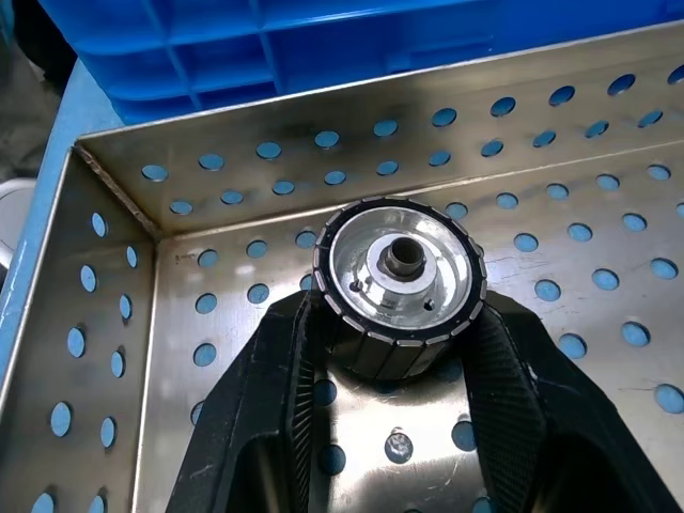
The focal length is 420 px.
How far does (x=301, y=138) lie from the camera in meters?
0.10

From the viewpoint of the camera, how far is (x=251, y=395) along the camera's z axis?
0.210ft

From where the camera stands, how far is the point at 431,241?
0.09 metres

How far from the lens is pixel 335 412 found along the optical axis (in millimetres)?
96

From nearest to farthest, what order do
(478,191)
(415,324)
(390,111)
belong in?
(415,324) → (390,111) → (478,191)

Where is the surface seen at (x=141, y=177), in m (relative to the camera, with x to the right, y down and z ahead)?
(-0.049, -0.020, 0.105)

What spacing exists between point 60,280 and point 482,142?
10.7 cm

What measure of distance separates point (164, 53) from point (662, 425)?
0.15 meters

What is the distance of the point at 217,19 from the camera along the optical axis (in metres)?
0.10

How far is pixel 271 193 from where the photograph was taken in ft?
0.38

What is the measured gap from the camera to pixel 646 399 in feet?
0.30

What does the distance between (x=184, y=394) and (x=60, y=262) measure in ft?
0.14

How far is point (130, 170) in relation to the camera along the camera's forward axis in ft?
0.34

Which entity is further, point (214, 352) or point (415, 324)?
point (214, 352)

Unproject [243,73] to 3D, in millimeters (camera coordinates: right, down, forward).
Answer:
(-26, -51, 117)

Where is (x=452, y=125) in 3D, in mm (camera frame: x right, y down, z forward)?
(30, -34, 108)

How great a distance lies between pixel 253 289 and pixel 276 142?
1.54 inches

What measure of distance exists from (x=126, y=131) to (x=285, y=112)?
36 millimetres

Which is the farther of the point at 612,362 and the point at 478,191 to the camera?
the point at 478,191

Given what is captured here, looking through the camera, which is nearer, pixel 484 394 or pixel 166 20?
pixel 484 394

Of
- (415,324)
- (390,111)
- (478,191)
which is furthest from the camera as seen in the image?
(478,191)

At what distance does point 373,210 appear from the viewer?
9.3 centimetres
